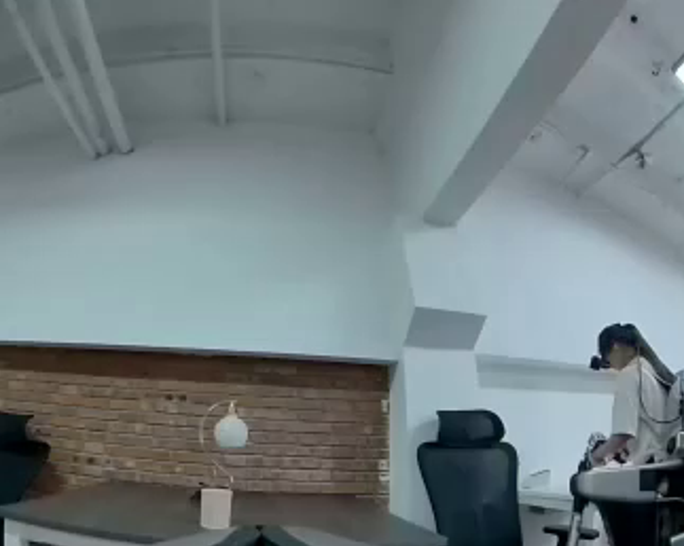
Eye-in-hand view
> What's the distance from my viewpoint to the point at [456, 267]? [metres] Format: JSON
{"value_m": 1.739}
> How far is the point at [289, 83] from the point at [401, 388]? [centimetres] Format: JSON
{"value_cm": 203.9}
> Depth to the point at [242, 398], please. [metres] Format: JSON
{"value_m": 1.430}
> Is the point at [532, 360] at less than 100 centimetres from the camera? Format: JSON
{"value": false}
